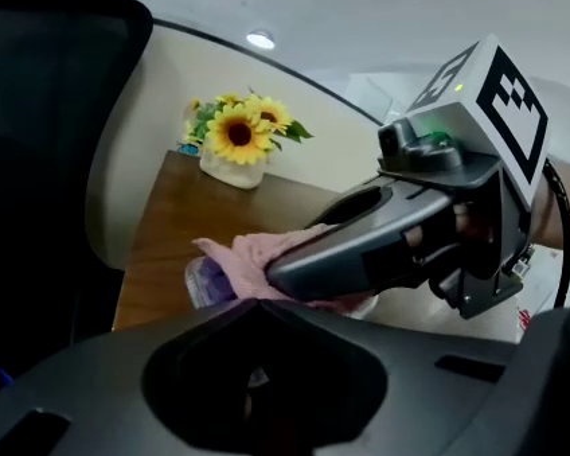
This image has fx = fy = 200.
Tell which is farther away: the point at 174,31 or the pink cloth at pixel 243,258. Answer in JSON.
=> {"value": "point at 174,31"}
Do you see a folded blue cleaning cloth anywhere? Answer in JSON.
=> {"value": false}
